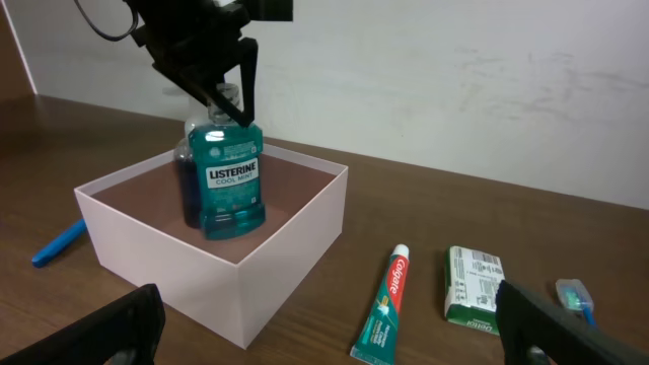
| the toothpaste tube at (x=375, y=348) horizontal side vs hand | Right. |
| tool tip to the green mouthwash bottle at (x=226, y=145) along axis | 0.25 metres. |
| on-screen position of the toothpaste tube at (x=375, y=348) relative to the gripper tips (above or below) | Below. |
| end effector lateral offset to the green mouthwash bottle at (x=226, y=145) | Left 0.10 metres. |
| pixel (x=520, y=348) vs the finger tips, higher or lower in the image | Lower. |
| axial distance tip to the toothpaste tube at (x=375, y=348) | 0.11 metres. |
